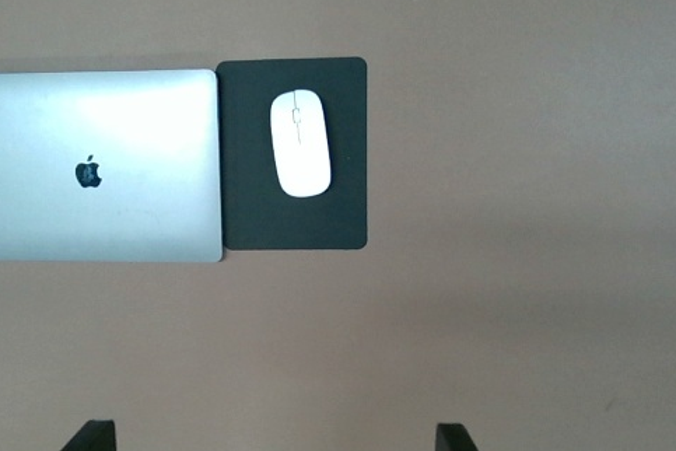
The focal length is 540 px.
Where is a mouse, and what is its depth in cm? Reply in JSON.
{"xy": [297, 109], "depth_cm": 57.3}
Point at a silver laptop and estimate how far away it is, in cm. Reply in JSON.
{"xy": [88, 165], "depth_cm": 60.9}
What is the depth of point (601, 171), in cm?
58.4
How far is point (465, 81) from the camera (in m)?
0.576
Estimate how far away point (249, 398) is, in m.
0.655
